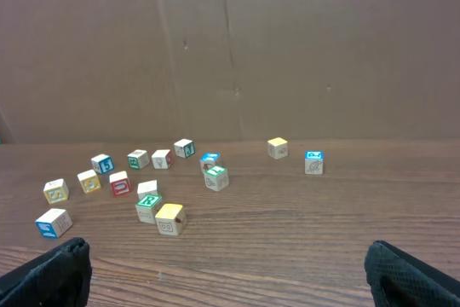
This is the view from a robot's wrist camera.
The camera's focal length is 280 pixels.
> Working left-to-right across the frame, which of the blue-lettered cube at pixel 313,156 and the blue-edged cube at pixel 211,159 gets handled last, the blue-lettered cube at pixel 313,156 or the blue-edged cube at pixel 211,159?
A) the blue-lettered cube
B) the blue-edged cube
A)
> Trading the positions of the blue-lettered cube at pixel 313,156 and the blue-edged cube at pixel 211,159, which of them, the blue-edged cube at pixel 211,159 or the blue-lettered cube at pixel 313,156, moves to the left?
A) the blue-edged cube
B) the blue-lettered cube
B)
